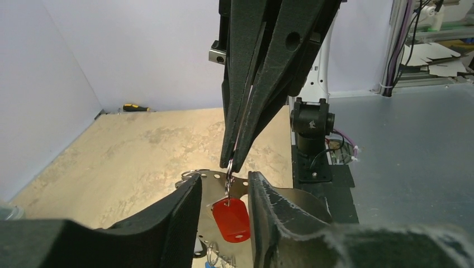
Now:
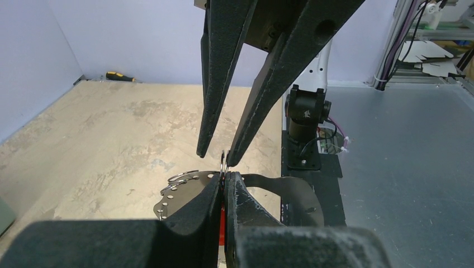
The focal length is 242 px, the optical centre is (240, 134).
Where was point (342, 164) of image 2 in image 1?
[354, 174]
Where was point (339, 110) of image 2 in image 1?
[346, 121]
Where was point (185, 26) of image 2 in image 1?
[191, 56]
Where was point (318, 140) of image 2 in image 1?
[328, 152]
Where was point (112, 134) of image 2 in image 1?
[131, 163]
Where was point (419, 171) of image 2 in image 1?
[434, 175]
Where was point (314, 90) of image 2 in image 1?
[317, 101]
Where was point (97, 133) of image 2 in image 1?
[117, 162]
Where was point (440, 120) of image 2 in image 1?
[453, 121]
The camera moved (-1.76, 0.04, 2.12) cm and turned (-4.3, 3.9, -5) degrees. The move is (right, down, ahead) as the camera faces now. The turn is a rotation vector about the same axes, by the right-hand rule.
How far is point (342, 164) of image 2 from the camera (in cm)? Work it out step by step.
Match in image 1: (354, 174)
Lens distortion: small
Corrected for the turn = (354, 174) rotated by (4.3, -3.9, 5) degrees = (330, 163)
Shift in x = 330 - 342 = -12 px
Pixels from centre = 330 - 240 = 90 px
Depth = (focal length · move right - pixels from centre · move ahead) / shift = (242 · (-1.76) - 90 · 2.12) / (-12) = (-425.92 - 190.8) / (-12) = -616.72 / (-12) = 51.4 cm
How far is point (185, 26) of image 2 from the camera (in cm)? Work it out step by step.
Match in image 1: (191, 56)
Lens distortion: small
Corrected for the turn = (191, 56) rotated by (4.3, -3.9, 5) degrees = (180, 29)
Shift in x = 180 - 185 = -5 px, too small to triangulate
Estimated depth ≈ 73.0 cm
